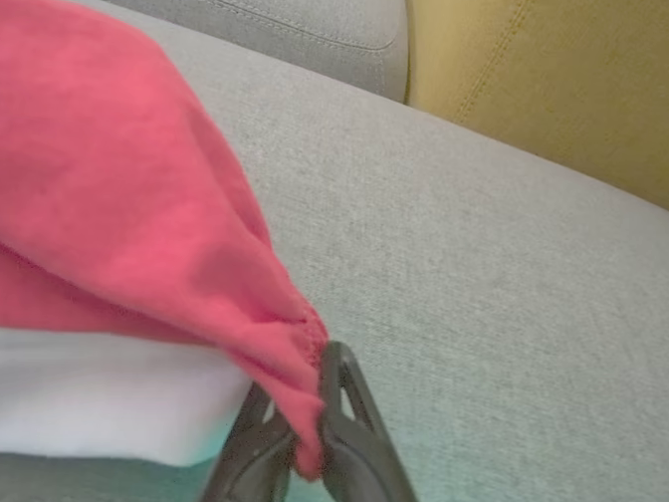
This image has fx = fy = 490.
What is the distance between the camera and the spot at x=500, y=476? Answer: I'd say 14.8 centimeters.
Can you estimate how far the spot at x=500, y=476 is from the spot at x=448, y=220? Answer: roughly 12.1 centimeters
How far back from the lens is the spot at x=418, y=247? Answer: Estimated at 21.1 centimeters.
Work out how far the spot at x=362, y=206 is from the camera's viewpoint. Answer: 21.8 centimeters from the camera.
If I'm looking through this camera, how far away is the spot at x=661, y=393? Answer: That's 20.4 centimeters.
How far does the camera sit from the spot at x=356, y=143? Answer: That's 25.9 centimeters.
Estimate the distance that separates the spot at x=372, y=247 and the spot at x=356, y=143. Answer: Close to 7.9 centimeters.
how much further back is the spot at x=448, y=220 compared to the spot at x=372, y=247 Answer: by 3.5 centimeters
